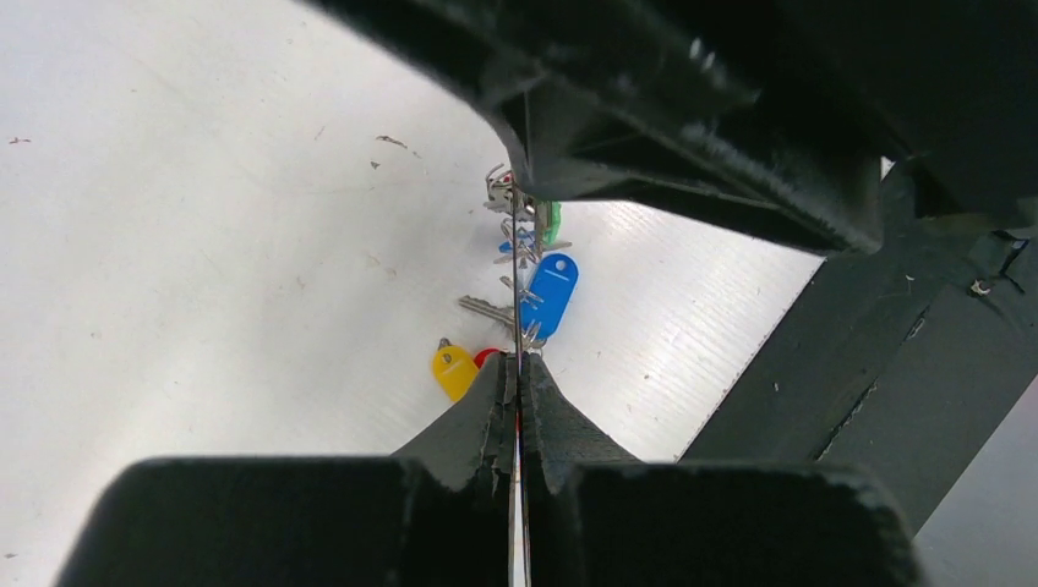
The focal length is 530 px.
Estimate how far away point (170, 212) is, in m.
0.31
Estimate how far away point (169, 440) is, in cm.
30.9
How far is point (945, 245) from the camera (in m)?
0.29
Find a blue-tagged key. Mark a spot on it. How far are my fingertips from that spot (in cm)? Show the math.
Where the fingertips would meet: pixel (521, 363), depth ≈ 14.9 cm
Blue-tagged key: pixel (556, 274), depth ≈ 29.0 cm
Ahead = object depth − fingertip depth = 29.0 − 14.9 = 14.1 cm
Right of the fingertips ≈ 1.8 cm
Down from the fingertips ≈ -3.1 cm
Distance = √(ahead² + right² + down²) = √(14.1² + 1.8² + (-3.1)²) = 14.5 cm
